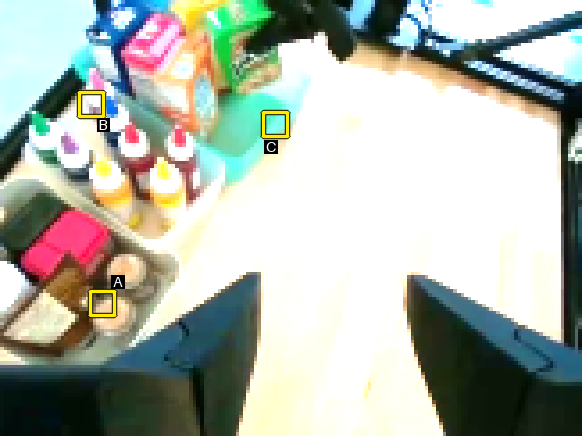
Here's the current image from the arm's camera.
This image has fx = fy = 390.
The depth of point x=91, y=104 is 422 mm.
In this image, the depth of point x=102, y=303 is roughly 357 mm.
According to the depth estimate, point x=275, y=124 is 499 mm from the camera.
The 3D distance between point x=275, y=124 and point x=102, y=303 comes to 286 mm.
